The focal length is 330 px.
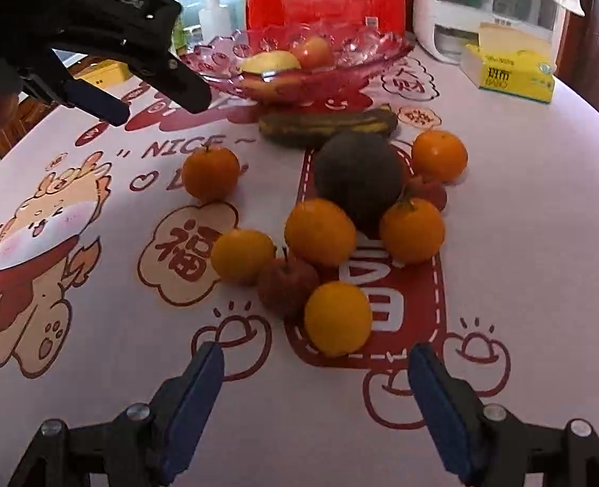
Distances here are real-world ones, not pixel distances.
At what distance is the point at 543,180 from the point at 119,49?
335mm

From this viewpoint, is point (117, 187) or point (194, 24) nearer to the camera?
point (117, 187)

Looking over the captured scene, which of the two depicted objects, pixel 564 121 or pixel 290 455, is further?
pixel 564 121

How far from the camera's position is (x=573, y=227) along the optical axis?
198mm

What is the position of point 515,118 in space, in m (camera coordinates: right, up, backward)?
(0.271, 0.164, -0.323)

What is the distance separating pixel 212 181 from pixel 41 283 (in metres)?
0.171

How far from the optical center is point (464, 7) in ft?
1.199

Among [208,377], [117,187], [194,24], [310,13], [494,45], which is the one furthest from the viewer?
[194,24]

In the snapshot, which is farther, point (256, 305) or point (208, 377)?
point (256, 305)

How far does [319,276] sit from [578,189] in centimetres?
27.9

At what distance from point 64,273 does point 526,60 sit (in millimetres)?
617

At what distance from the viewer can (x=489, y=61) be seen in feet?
1.145

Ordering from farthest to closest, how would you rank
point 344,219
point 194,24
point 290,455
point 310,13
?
point 194,24 → point 310,13 → point 344,219 → point 290,455

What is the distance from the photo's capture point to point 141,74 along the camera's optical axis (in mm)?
123

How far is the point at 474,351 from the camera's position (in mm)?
147

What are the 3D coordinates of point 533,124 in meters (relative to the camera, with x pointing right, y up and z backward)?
(0.293, 0.157, -0.314)

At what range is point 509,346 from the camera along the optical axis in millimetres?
145

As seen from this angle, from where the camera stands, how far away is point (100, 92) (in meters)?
0.179

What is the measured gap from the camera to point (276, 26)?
0.420 meters

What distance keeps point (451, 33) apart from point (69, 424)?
0.659m

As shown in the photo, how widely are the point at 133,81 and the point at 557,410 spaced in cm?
76.2

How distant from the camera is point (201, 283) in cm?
19.2

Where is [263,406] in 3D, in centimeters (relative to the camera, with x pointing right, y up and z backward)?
(-1.8, -7.7, -14.0)
